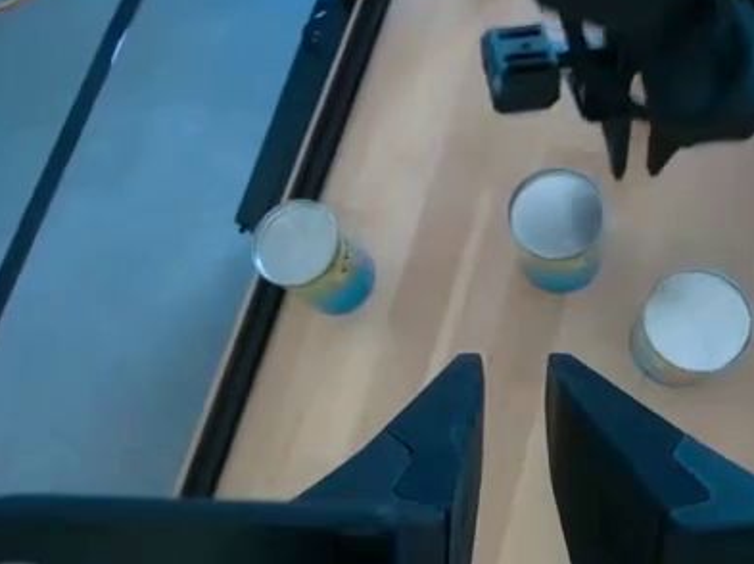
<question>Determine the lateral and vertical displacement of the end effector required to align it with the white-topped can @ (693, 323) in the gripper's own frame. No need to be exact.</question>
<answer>Right 143 mm, down 111 mm</answer>
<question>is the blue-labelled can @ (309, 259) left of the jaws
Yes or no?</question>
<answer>Yes</answer>
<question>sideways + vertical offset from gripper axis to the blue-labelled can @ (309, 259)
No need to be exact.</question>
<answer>Left 117 mm, down 91 mm</answer>
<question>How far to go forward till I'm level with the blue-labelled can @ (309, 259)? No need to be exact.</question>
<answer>335 mm</answer>
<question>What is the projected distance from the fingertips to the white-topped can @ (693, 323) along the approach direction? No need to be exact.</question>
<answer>269 mm</answer>
